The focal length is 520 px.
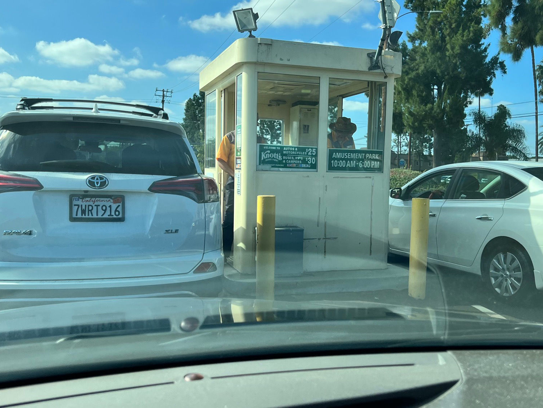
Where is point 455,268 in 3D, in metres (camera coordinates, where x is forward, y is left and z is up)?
(6.27, -2.20, -0.77)

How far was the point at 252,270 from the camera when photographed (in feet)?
20.5

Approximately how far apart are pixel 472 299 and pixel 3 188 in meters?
4.66

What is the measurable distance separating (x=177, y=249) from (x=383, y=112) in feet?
13.3

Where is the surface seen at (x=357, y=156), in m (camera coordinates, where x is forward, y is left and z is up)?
(6.62, -1.09, 0.60)

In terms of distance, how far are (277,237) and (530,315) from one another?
8.99 feet

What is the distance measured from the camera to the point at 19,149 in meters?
3.47

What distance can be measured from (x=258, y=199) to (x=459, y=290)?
103 inches

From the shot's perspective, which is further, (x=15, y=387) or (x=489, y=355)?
(x=489, y=355)

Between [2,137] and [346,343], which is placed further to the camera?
[2,137]

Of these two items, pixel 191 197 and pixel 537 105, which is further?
pixel 537 105

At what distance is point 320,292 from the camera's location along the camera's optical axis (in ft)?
19.3

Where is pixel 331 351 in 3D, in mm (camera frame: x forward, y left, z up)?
(1976, -225, -554)

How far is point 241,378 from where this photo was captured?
5.52 ft

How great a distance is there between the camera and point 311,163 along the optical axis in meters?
6.45

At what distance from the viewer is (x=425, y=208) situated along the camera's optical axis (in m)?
5.51

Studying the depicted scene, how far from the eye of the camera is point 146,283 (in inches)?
136

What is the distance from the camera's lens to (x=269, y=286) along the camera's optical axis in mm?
5106

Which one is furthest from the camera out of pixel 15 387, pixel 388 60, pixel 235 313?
pixel 388 60

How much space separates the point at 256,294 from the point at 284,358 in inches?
129

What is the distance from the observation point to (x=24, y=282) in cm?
322

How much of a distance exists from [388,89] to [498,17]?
12.0m

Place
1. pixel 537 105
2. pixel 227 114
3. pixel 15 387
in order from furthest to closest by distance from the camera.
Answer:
pixel 537 105 > pixel 227 114 > pixel 15 387
